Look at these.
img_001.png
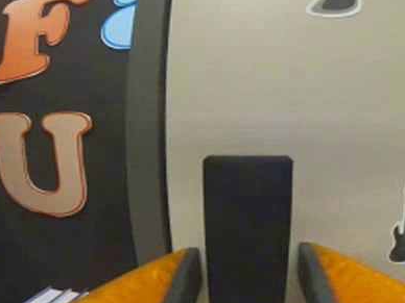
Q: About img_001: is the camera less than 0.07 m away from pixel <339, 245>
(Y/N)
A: N
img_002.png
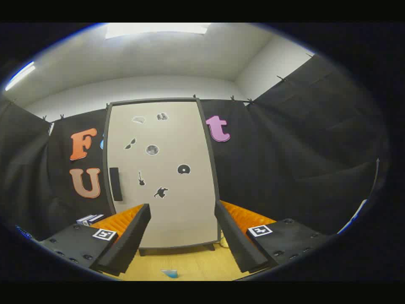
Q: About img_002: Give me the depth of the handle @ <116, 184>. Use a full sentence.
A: Relative to the camera, the handle @ <116, 184> sits at a depth of 0.369 m.
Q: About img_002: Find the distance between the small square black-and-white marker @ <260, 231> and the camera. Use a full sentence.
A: The depth at the small square black-and-white marker @ <260, 231> is 0.078 m.
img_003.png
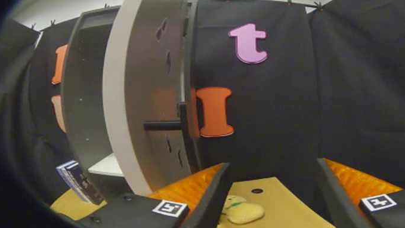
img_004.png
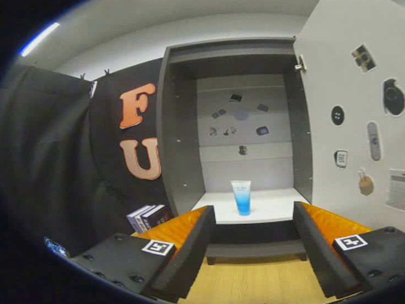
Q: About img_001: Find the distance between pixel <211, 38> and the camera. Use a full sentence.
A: Along the camera's viewing axis, pixel <211, 38> is 0.154 m out.
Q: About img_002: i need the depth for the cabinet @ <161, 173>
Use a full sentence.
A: Looking through the camera, the cabinet @ <161, 173> is about 0.441 m away.
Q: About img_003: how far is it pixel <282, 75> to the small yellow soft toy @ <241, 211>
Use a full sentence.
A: A string stretched from pixel <282, 75> to the small yellow soft toy @ <241, 211> would measure 0.800 m.
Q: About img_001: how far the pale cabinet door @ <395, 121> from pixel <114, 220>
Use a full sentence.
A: The direct distance between the pale cabinet door @ <395, 121> and pixel <114, 220> works out to 0.569 m.
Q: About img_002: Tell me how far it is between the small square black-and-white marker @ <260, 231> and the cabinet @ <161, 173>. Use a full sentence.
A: The vector from the small square black-and-white marker @ <260, 231> to the cabinet @ <161, 173> has a length of 0.405 m.
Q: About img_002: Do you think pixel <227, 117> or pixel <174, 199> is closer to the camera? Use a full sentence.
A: Looking at pixel <227, 117> and pixel <174, 199>, what sits nearer the lens is pixel <174, 199>.
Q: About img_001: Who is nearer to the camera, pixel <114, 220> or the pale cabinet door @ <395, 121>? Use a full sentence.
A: In the comparison between pixel <114, 220> and the pale cabinet door @ <395, 121>, the closer to the camera is the pale cabinet door @ <395, 121>.
